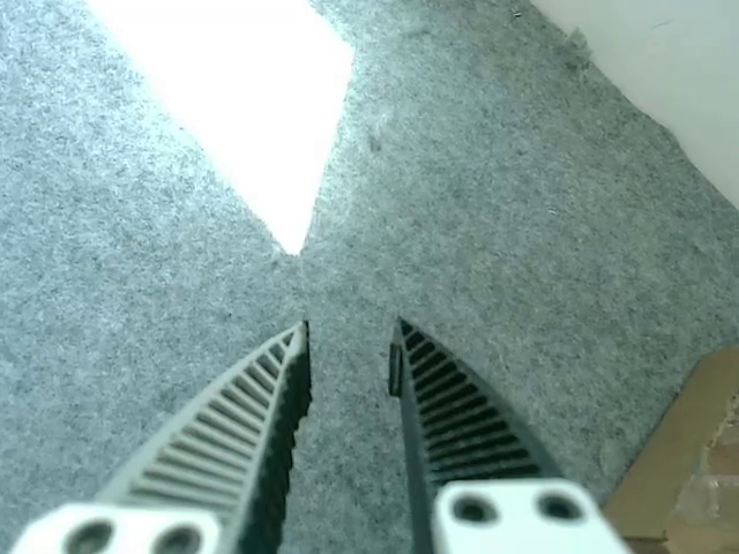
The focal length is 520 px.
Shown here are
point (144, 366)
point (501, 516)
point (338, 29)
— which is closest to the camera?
point (501, 516)

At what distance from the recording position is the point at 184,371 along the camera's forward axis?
0.23 m

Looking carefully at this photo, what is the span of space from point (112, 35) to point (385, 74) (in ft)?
0.53

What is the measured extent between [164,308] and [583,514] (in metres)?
0.21

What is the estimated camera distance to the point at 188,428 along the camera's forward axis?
0.10 metres

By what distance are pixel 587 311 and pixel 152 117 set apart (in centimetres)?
27.0

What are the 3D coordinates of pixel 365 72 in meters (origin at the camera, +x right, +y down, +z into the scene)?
(-0.002, -0.136, 0.335)

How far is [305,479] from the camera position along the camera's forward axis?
0.23m

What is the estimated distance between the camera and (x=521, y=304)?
30.3 cm

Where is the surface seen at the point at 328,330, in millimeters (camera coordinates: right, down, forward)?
(-20, 23, 257)

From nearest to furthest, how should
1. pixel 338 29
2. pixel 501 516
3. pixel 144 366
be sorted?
pixel 501 516 < pixel 144 366 < pixel 338 29

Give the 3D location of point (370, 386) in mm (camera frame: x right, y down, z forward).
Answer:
(1, 50, 251)

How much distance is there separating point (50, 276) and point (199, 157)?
9.2cm

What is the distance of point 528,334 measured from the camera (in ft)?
0.97

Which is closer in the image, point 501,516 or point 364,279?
point 501,516

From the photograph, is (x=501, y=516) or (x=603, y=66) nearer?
(x=501, y=516)

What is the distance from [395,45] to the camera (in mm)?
351

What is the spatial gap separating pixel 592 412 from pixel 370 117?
8.52 inches

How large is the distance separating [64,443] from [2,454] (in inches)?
0.89

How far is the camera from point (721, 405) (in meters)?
0.27

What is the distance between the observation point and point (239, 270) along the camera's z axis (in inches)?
10.11

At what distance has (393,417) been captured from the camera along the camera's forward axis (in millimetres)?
249
